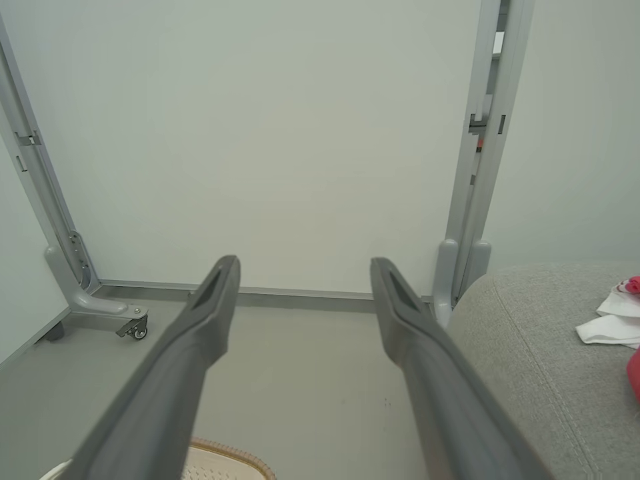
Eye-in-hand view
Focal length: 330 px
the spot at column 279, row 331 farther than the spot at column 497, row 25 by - 23.7cm
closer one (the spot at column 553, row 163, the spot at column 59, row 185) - The spot at column 553, row 163
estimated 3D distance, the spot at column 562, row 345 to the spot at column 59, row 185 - 98.4cm
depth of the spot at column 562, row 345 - 31.4cm
